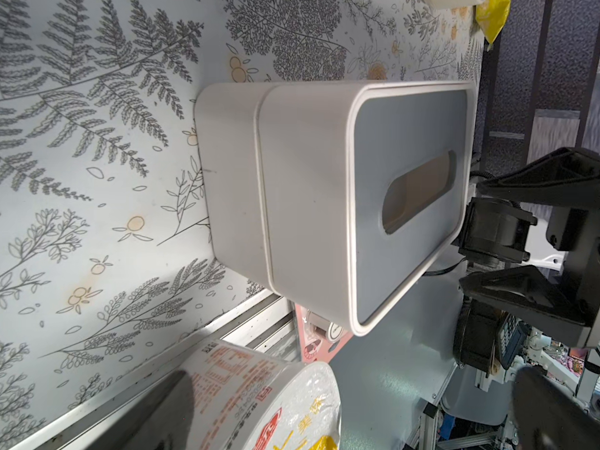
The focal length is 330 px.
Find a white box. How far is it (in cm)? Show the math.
Location: (332, 219)
Edge pixels: (335, 82), (335, 322)
Apparent size = 322 − 82 = 240 px
Real size ≈ 11.1 cm
Distance = focal length × real size ÷ apparent size = 330 × 11.1 ÷ 240 = 15.3 cm
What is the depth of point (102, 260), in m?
0.176
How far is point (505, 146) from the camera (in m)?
0.734
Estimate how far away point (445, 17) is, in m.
0.474
